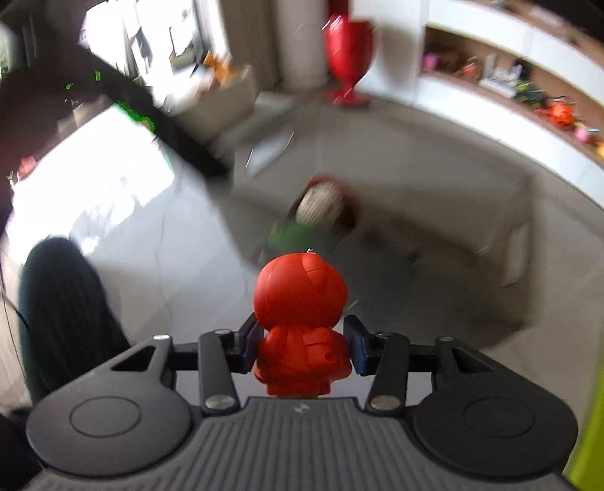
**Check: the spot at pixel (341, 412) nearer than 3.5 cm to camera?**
No

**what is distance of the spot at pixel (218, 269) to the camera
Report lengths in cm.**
32.4

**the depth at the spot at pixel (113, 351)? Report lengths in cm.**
25.4

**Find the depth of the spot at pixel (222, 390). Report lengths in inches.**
2.4

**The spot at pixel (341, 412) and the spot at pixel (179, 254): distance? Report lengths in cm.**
33.4

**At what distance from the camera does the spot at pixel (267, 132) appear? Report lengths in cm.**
50.3

